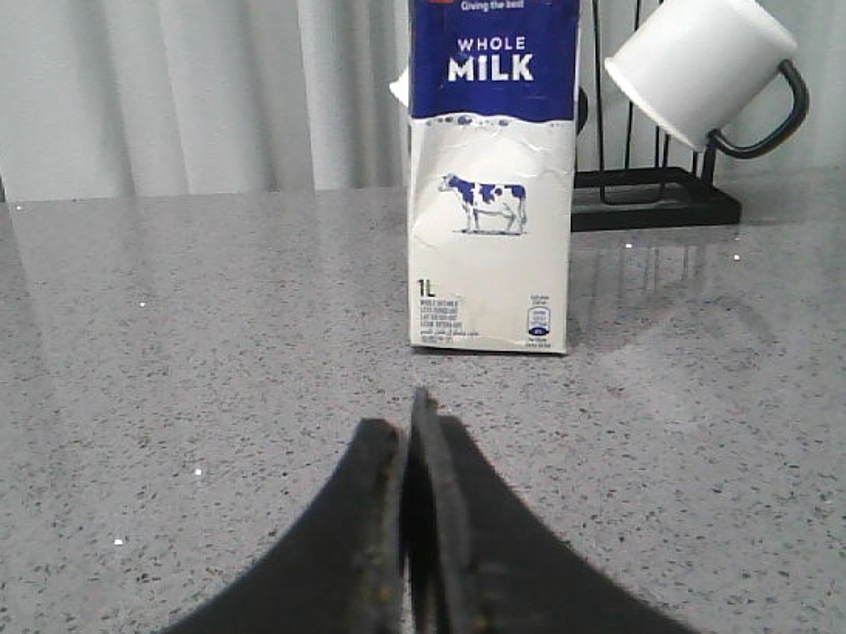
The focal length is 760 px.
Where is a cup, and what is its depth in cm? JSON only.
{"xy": [707, 50], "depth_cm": 47.6}
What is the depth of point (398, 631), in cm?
7.3
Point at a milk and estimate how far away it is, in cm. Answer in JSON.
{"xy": [494, 20], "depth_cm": 31.3}
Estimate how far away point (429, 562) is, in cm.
9.7
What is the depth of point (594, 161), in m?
0.668
